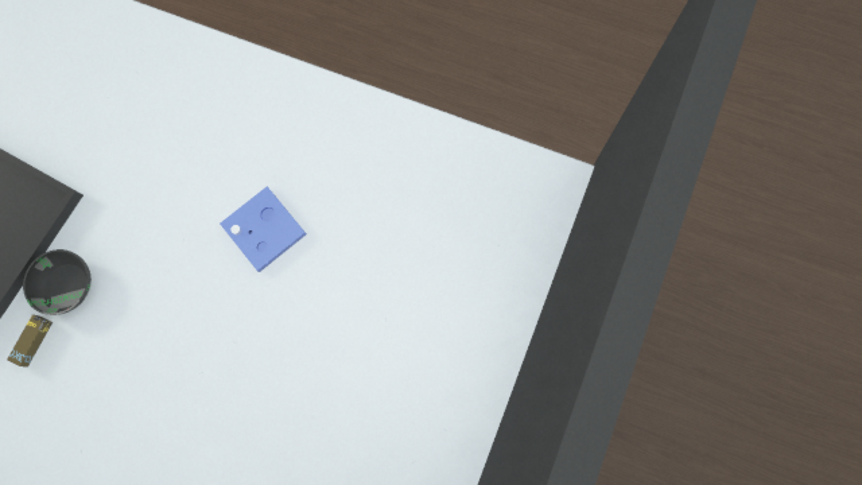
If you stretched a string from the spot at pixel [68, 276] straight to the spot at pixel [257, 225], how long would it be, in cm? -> about 22 centimeters
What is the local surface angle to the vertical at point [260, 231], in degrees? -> about 90 degrees
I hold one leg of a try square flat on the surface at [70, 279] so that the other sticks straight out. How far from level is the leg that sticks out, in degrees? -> about 90 degrees
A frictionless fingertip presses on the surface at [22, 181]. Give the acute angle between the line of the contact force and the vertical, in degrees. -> about 0 degrees
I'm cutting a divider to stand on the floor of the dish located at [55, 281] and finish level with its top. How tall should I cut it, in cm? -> about 2 centimeters
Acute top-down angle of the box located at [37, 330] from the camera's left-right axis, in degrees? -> about 66 degrees
